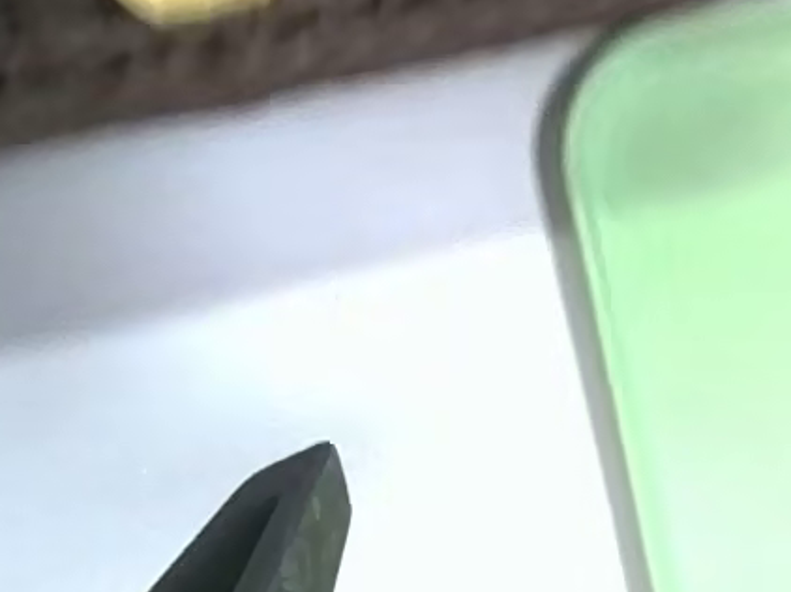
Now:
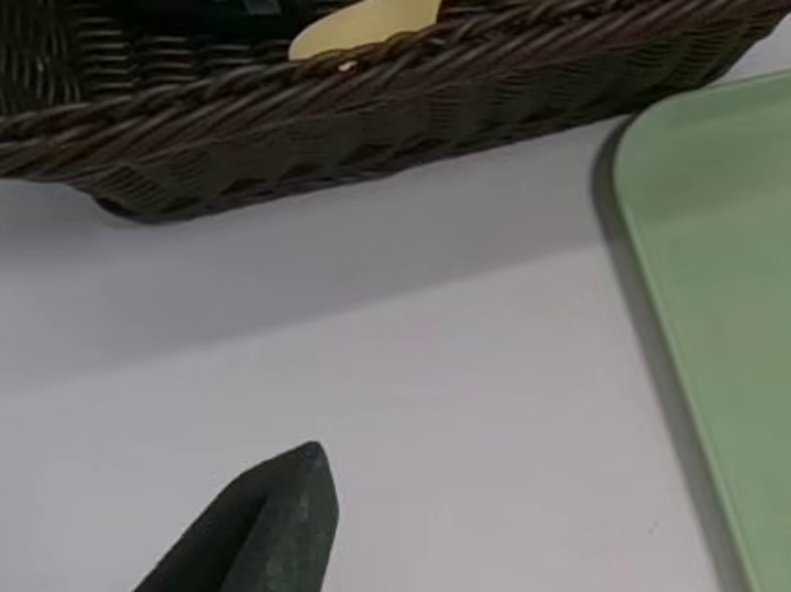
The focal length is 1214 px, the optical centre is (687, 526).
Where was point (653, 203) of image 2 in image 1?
[614, 186]
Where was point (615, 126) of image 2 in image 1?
[575, 53]
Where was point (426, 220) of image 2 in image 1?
[301, 181]
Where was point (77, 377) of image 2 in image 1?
out of view
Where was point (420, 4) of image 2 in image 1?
out of view
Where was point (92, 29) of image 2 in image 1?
out of view
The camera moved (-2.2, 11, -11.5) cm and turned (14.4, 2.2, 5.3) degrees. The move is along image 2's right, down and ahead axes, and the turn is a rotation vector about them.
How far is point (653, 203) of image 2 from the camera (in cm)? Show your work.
In image 1: (614, 186)
Lens distortion: small
Corrected for the turn = (614, 186) rotated by (-14.4, -2.2, -5.3) degrees = (554, 509)
Disparity in y = 509 − 203 = 306 px
Pixels from centre = 509 − 526 = -17 px
Depth = (focal length × move down − pixels from centre × move ahead) ÷ disparity = (1214 × 11 − (-17) × (-11.5)) ÷ 306 = (13354 − 195.5) ÷ 306 = 13158.5 ÷ 306 = 43.0 cm
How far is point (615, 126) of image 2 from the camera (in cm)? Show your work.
In image 1: (575, 53)
Lens distortion: small
Corrected for the turn = (575, 53) rotated by (-14.4, -2.2, -5.3) degrees = (509, 391)
Disparity in y = 391 − 126 = 265 px
Pixels from centre = 391 − 526 = -135 px
Depth = (focal length × move down − pixels from centre × move ahead) ÷ disparity = (1214 × 11 − (-135) × (-11.5)) ÷ 265 = (13354 − 1552.5) ÷ 265 = 11801.5 ÷ 265 = 44.5 cm
